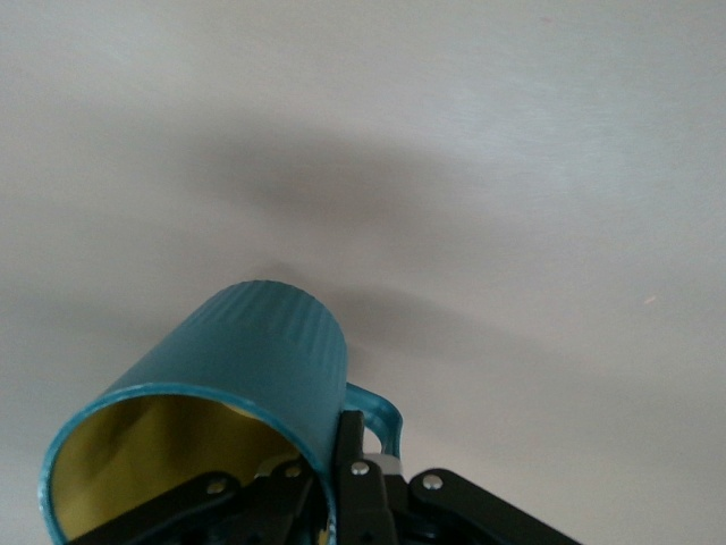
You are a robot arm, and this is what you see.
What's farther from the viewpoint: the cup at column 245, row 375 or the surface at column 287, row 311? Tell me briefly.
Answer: The surface at column 287, row 311 is further.
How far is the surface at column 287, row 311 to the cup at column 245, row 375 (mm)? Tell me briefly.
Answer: They're about 50 millimetres apart.
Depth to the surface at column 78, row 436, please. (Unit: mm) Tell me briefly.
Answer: It's 130 millimetres away.
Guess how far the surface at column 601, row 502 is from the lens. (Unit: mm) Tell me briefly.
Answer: I'd estimate 265 millimetres.
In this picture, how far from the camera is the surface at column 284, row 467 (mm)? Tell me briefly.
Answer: Close to 118 millimetres.
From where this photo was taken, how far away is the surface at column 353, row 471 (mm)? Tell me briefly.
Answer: Close to 116 millimetres.
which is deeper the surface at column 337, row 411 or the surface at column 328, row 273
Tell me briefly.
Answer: It would be the surface at column 328, row 273.
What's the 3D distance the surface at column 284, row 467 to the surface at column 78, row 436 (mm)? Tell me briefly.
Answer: It comes to 65 millimetres.
